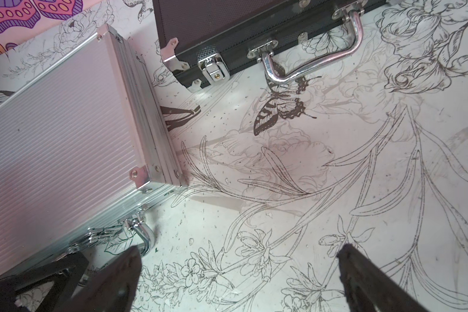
Sideways adjustment for the large black case at (231, 17) in inches? Leave out the unit. Positive means right.
-0.4

How far must the arm move sideways so the gripper is aligned with the latch at (212, 64) in inches? Leave out the unit. Positive means right.
-1.2

Is the silver case at (79, 128) inside 6 inches of the manipulator's finger tips? Write 1 for yes and 0 for no.
0

Along the tool's pointing axis, how far past the tip is the latch at (212, 64) in inches? Leave out the unit.
6.5

